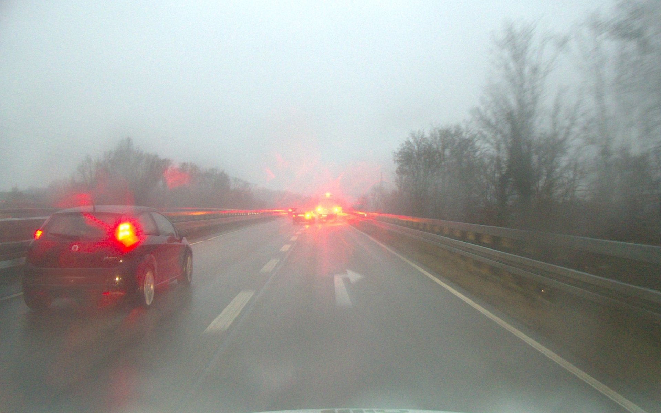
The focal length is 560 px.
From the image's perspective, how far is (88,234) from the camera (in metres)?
6.58

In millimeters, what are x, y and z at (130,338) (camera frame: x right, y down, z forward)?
(-2343, 1477, 6342)

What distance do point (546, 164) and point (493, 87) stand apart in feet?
15.7

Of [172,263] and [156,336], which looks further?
[172,263]

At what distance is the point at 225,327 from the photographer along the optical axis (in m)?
6.90

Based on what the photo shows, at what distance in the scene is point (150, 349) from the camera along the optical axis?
5.86 m

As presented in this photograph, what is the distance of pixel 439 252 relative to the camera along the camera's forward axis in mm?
17784

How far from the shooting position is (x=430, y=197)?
41686 millimetres

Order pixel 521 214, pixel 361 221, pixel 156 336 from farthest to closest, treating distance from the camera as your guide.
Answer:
pixel 361 221 → pixel 521 214 → pixel 156 336

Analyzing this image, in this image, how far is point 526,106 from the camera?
20182mm

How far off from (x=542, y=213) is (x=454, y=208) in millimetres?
12503

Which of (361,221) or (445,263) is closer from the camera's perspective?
(445,263)

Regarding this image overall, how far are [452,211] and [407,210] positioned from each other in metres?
12.1

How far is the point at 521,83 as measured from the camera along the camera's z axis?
20313 mm

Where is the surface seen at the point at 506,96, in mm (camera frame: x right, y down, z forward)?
(6251, -3725, 20380)

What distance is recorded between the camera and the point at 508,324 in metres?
7.34

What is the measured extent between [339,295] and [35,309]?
4.73m

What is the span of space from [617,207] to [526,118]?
5.43m

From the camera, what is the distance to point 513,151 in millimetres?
20971

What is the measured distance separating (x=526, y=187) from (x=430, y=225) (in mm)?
3963

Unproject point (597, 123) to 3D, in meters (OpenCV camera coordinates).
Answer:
(7.88, -2.28, 16.77)

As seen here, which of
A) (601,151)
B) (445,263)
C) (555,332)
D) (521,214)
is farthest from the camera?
(521,214)

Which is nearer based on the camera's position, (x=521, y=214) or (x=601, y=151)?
(x=601, y=151)
